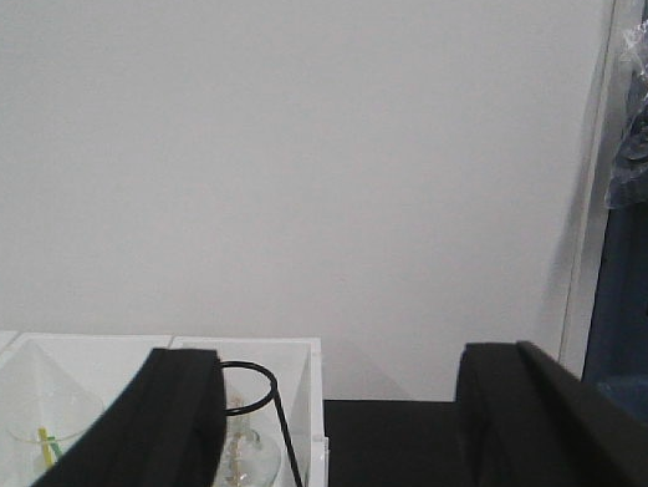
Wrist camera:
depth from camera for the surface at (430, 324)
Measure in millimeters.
About 728 mm from the camera.
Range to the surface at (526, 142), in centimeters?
I'd say 66 cm.
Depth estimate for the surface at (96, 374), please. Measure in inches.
26 in.
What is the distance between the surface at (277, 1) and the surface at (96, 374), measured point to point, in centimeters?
It comes to 43 cm.
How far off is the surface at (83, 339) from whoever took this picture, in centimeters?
The surface at (83, 339) sits about 66 cm away.
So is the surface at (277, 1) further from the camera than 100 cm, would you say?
No.
